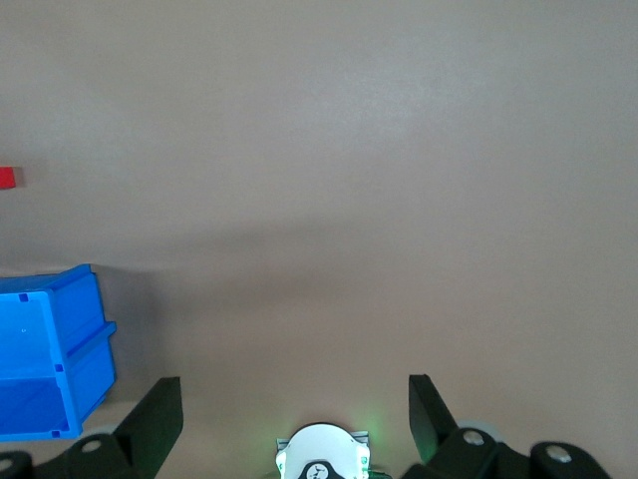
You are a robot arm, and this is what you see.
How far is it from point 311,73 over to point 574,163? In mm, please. 466 millimetres
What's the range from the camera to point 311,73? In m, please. 0.623 metres
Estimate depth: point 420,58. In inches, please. 24.2 inches
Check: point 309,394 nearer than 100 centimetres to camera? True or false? true
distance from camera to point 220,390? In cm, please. 76.3 centimetres
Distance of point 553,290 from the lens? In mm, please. 697 millimetres
